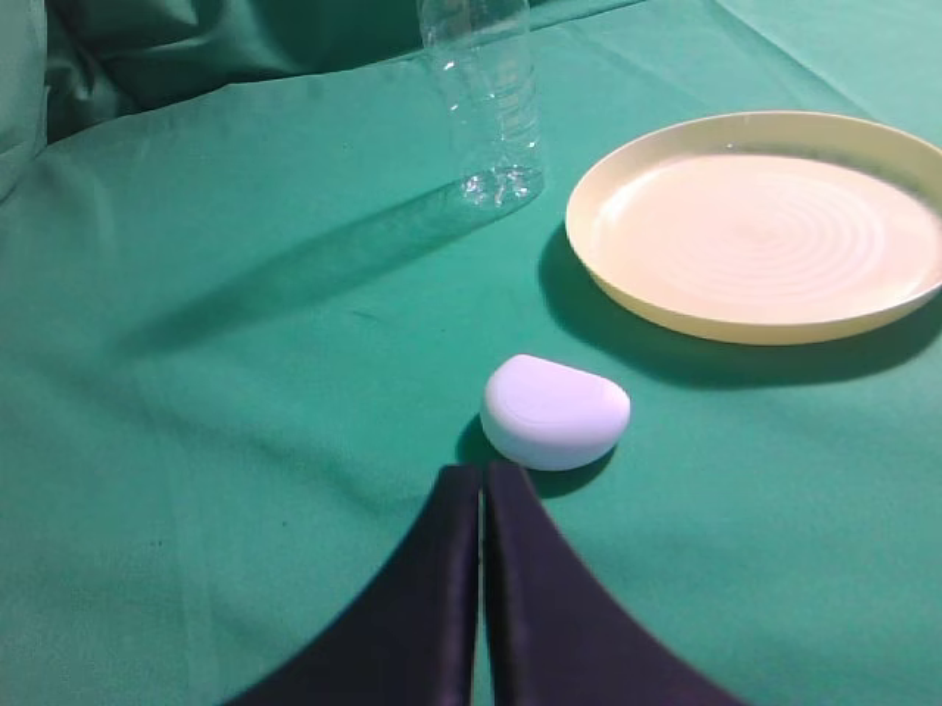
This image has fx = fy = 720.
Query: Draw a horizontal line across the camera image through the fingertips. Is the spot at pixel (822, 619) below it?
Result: Yes.
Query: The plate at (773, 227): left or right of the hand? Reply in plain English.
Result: The lateral correction needed for the plate is to the right.
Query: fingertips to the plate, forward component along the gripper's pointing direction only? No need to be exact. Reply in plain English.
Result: The remaining forward travel before the fingers are even with the plate is 10 in.
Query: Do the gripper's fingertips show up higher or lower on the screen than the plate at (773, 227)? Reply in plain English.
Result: In the picture, the gripper's fingertips appear lower than the plate at (773, 227).
